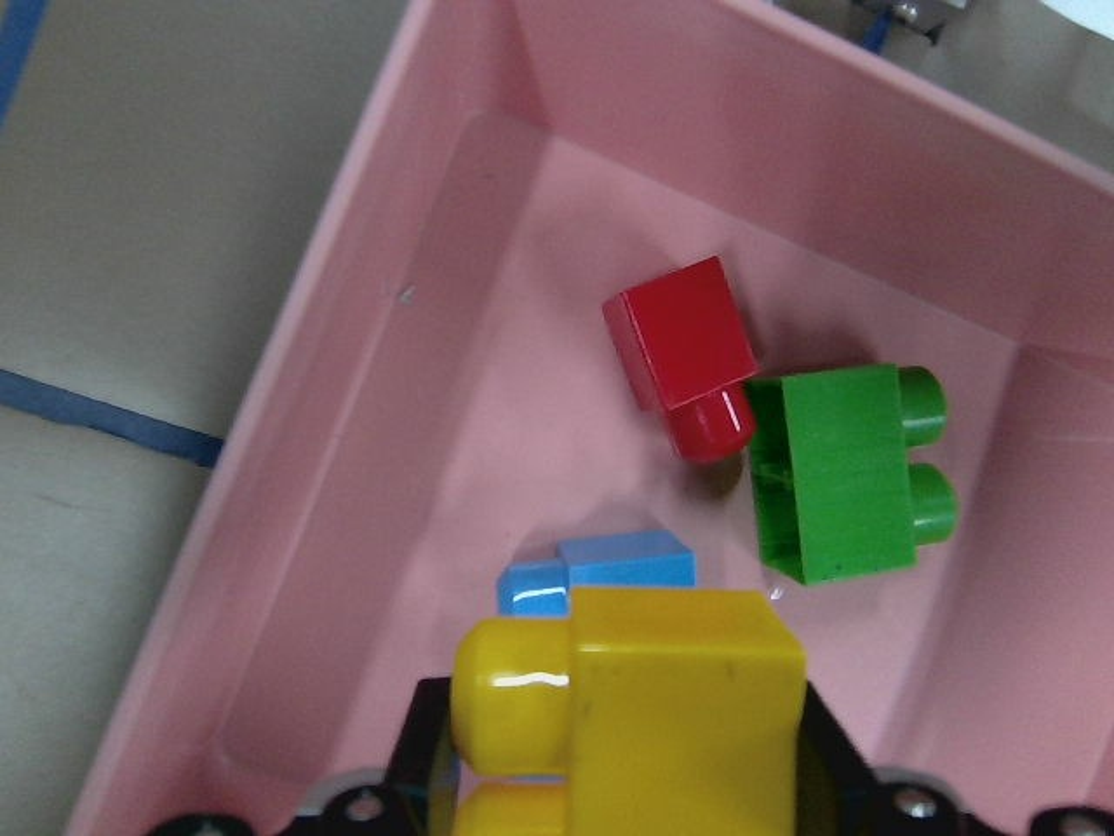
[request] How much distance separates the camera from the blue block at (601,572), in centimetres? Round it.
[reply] approximately 24 cm
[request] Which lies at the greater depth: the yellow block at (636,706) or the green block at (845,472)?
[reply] the green block
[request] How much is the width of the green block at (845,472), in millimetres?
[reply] approximately 56 mm
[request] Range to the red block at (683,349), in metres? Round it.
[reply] approximately 0.23 m
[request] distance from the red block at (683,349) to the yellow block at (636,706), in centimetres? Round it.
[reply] approximately 13 cm
